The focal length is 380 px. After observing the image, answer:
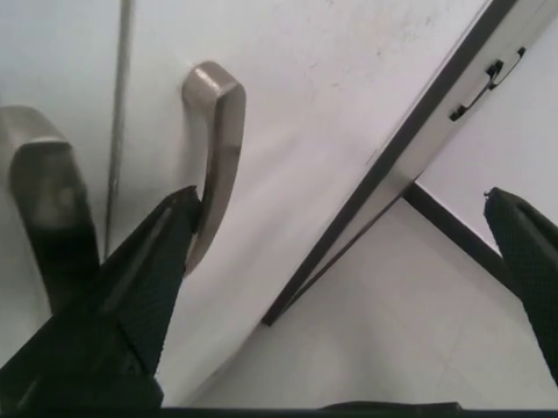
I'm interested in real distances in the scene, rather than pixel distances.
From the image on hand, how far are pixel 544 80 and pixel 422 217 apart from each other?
501 millimetres

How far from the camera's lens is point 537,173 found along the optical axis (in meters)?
0.978

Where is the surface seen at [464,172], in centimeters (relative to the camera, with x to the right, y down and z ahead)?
(56.0, -11.2, 109.1)

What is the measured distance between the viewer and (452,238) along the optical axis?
3.863 feet

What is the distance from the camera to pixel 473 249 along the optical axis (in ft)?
3.777

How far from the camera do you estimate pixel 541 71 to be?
0.882 metres

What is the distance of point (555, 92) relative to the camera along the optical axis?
88.3cm

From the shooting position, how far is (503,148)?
100.3 cm

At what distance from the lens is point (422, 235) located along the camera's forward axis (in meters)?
1.130

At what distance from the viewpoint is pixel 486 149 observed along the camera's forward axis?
3.380ft

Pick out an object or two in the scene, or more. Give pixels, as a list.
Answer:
- metal handle (217, 138)

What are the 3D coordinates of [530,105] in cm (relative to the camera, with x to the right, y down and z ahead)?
(65.9, -27.4, 92.4)

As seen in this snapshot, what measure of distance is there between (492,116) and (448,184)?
0.782 ft
